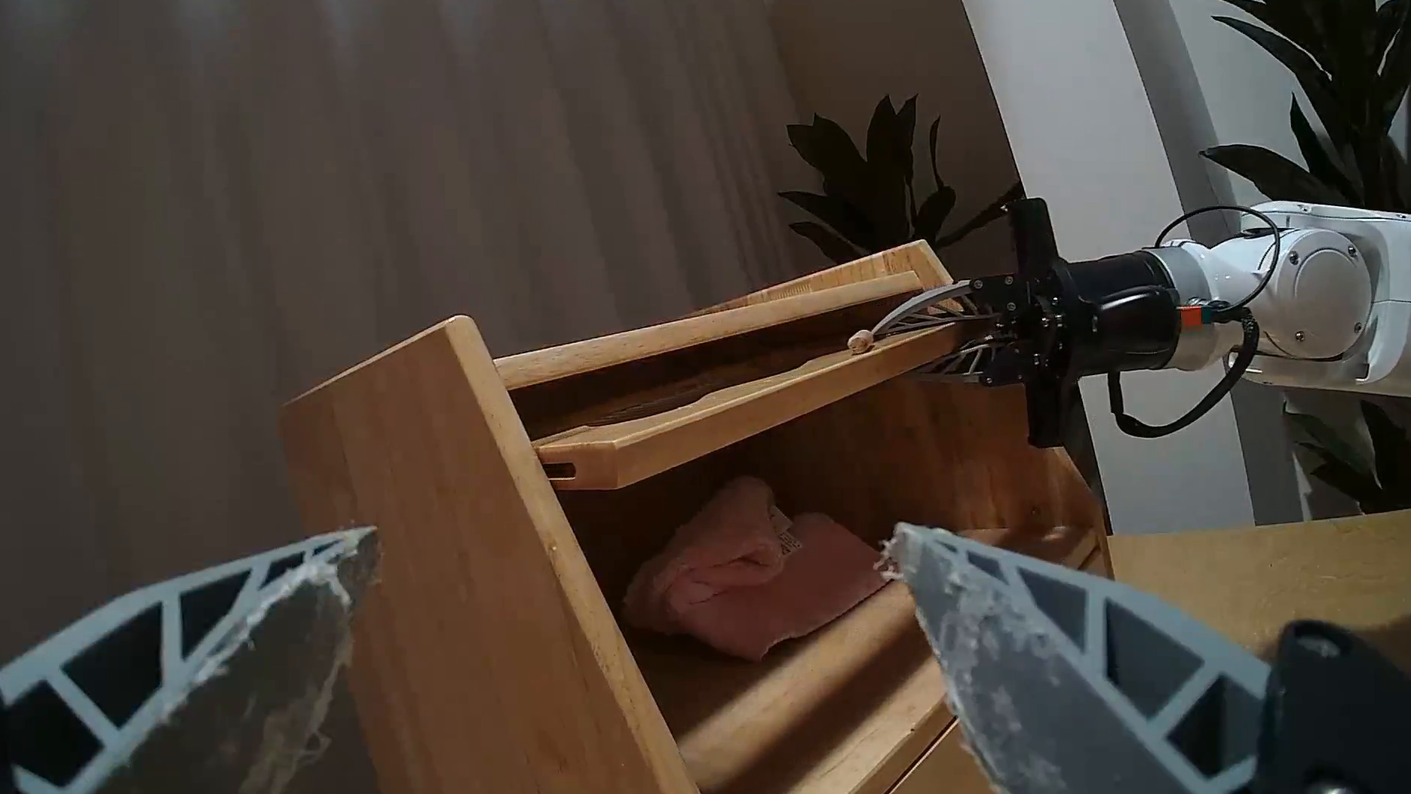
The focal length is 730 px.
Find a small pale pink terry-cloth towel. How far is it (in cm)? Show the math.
Pixel: (746, 578)
Edges: (687, 522), (800, 635)
Size in pixels = √((800 - 687)² + (635 - 522)²) = 160 px
True size ≈ 9.9 cm
Distance = focal length × true size / size in pixels = 730 × 9.9 / 160 = 45.2 cm
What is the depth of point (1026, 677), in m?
0.077
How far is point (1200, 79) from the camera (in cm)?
140.7
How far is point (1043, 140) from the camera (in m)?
1.133
